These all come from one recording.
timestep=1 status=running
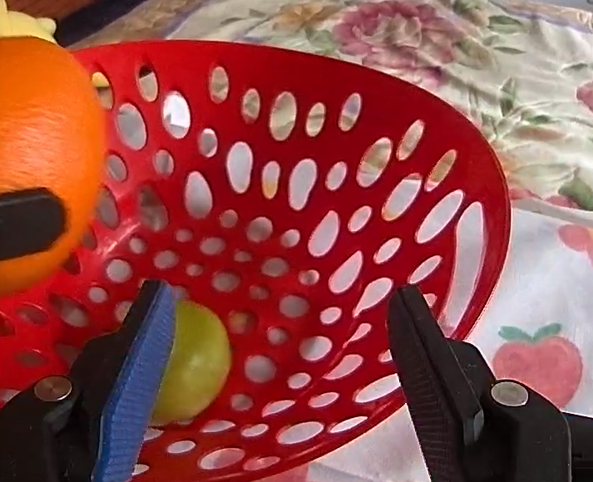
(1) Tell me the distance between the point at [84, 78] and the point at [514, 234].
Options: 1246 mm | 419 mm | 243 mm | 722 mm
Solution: 243 mm
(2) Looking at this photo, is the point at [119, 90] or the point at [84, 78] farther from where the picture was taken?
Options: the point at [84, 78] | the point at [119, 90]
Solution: the point at [119, 90]
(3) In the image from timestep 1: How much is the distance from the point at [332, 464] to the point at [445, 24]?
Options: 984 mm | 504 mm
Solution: 984 mm
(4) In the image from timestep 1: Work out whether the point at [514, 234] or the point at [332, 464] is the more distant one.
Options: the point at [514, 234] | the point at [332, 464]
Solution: the point at [514, 234]
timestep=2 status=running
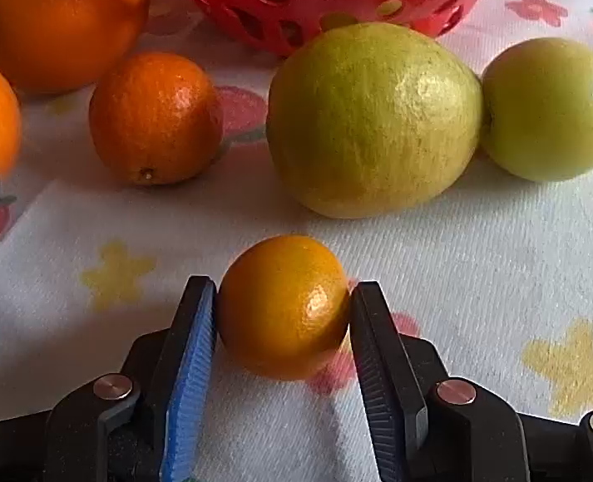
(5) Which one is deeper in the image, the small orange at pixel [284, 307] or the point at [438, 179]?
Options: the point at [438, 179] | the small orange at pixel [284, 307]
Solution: the point at [438, 179]
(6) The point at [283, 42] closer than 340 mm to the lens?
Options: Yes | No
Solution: Yes
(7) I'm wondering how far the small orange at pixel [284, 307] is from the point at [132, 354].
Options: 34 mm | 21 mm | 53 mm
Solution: 34 mm
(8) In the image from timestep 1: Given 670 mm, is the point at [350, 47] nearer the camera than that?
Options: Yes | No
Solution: No
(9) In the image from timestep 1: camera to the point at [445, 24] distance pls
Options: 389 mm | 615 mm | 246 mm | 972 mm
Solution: 972 mm
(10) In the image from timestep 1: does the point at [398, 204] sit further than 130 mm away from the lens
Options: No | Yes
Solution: Yes
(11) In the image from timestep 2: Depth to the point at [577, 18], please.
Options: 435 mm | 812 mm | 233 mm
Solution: 233 mm
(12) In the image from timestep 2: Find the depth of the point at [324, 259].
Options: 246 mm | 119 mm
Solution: 119 mm
